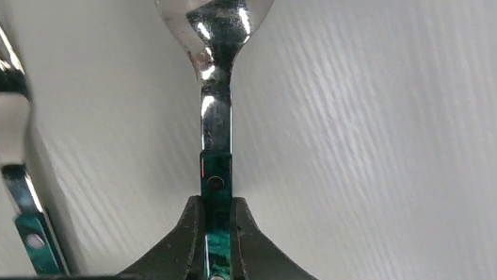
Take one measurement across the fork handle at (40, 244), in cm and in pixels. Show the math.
True size ≈ 1.2 cm
Edges: (26, 250), (54, 239)
Size in the image = √((54 - 26)² + (250 - 239)²) = 30 px
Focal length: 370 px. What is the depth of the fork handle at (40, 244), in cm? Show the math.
Depth = focal length × true size / size in the image = 370 × 1.2 / 30 = 14.8 cm
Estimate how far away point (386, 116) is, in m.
0.148
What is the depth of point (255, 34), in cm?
13.4
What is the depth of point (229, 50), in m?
0.121
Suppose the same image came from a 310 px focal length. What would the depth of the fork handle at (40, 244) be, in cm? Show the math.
Depth = focal length × true size / size in the image = 310 × 1.2 / 30 = 12.4 cm
